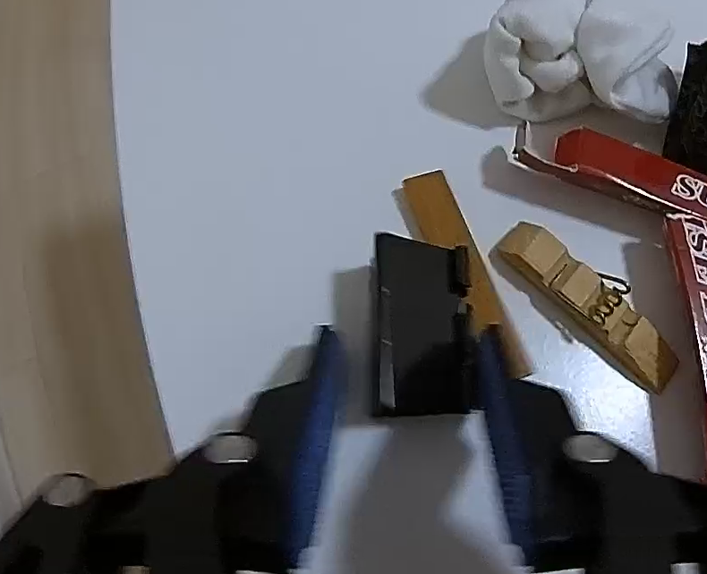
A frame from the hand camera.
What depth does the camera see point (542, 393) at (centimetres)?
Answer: 9.6 centimetres
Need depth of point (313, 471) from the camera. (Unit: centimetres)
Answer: 8.9 centimetres
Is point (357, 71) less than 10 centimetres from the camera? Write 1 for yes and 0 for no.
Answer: 0
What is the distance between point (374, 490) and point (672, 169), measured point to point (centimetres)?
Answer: 11.7 centimetres
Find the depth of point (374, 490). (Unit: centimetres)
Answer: 12.2 centimetres
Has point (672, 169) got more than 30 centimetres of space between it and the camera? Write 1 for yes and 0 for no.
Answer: 0
